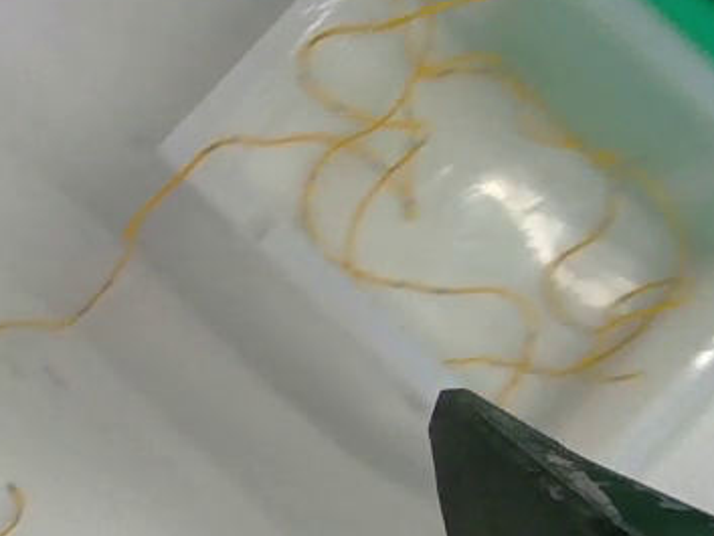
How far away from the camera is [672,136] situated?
0.912 ft

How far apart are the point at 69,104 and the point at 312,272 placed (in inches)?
4.94

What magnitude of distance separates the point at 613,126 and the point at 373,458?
13.7 cm

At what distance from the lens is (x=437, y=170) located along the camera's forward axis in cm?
32.4

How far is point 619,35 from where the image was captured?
25.6cm

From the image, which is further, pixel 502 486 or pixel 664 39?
pixel 664 39

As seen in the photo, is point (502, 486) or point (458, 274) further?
point (458, 274)

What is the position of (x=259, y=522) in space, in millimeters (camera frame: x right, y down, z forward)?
(-35, 92, 312)

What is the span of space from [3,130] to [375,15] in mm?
141

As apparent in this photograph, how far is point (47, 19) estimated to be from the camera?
312 millimetres

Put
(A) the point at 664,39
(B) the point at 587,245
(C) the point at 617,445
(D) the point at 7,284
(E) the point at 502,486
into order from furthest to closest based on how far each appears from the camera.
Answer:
(B) the point at 587,245 > (D) the point at 7,284 > (C) the point at 617,445 > (A) the point at 664,39 > (E) the point at 502,486

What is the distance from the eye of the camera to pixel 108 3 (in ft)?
1.034

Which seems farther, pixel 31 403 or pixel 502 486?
pixel 31 403

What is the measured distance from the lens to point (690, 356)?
289mm

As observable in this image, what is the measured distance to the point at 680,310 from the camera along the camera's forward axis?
0.307 m

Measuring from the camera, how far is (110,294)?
30.9 cm

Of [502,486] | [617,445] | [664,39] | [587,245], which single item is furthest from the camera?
[587,245]

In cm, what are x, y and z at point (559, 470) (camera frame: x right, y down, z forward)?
(2.3, 2.4, 10.8)

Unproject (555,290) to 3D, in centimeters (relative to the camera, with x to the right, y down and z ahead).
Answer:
(6.8, 0.8, 32.7)

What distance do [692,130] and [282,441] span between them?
6.48 inches

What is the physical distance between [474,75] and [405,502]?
155 mm

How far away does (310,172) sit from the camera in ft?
1.044

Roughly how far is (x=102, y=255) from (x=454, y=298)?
128mm
